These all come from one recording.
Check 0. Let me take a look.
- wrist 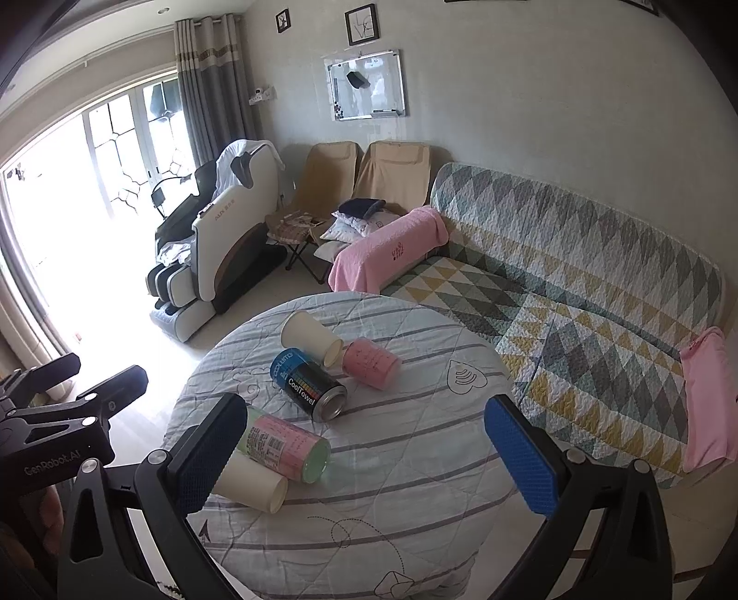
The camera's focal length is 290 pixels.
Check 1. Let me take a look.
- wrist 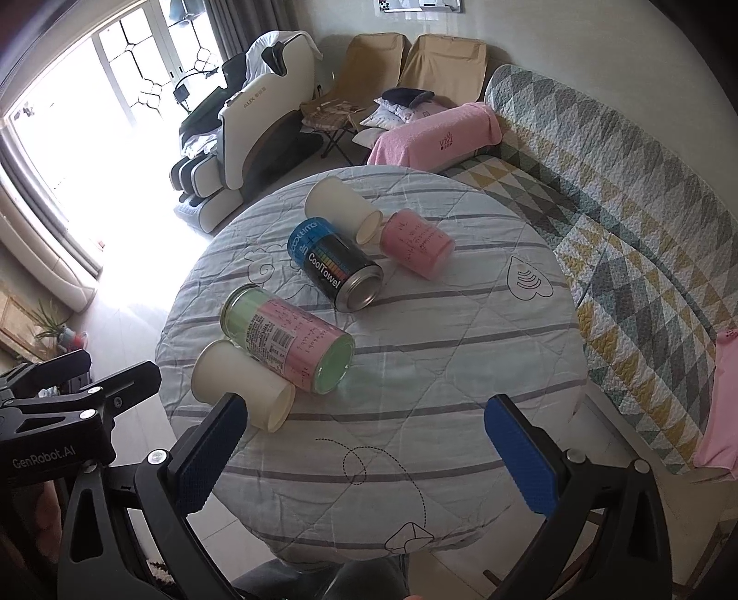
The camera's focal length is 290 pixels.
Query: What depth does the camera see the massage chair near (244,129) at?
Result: 126.7 cm.
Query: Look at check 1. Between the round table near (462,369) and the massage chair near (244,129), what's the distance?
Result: 168.7 cm.
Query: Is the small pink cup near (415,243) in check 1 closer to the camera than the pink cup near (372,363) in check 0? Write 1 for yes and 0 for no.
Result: 1
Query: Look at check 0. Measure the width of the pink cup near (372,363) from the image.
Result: 8.1 cm.
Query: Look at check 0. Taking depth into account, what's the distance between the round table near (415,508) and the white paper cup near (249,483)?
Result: 19.5 cm.
